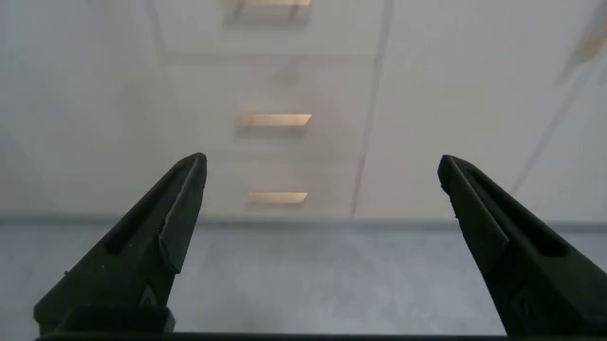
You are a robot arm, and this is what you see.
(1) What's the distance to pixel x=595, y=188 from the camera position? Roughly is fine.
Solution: It's roughly 33 in from the lens.
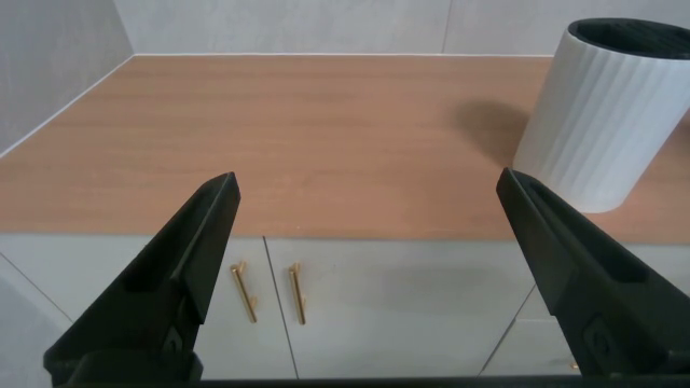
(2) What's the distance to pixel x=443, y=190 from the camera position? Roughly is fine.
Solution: It's roughly 19 in from the lens.
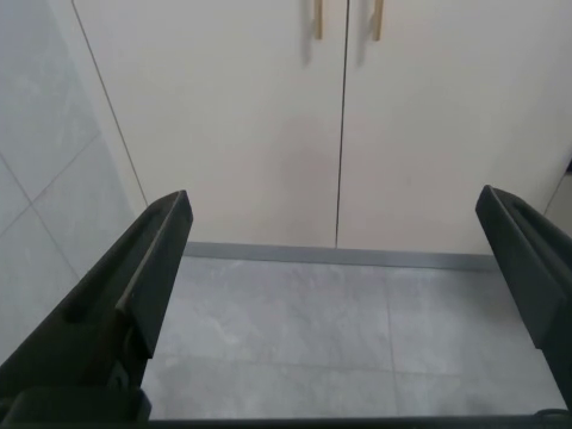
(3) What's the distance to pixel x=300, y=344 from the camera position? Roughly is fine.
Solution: It's roughly 32 in from the lens.
